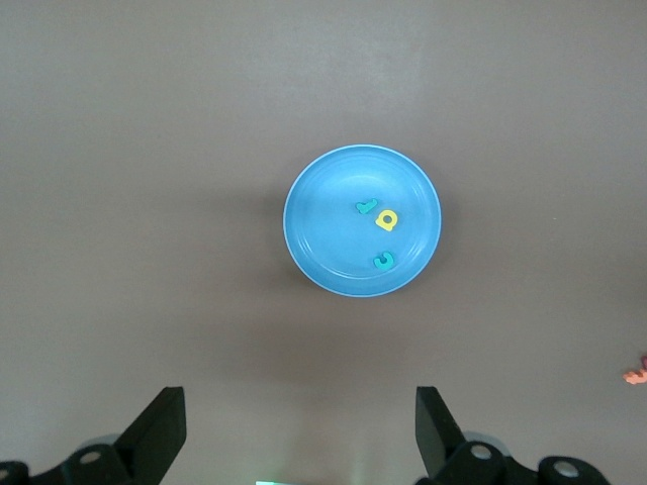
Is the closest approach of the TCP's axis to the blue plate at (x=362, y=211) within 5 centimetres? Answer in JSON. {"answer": false}
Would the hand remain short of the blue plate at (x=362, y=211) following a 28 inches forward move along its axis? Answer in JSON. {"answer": false}
